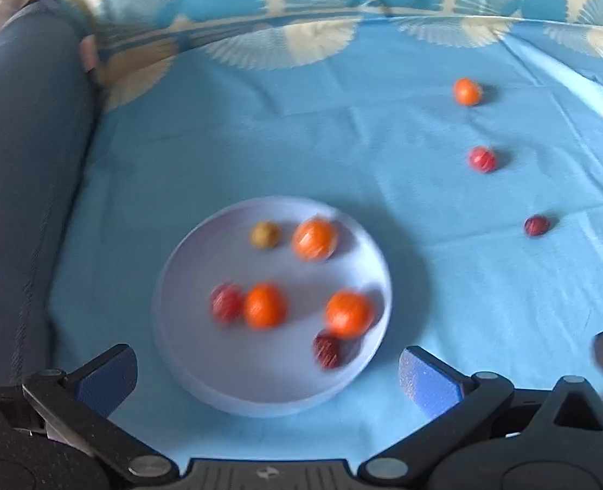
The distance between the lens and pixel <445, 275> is 35.6 centimetres.
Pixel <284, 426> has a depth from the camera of 29.1 centimetres.
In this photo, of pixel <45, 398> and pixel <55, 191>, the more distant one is pixel <55, 191>.
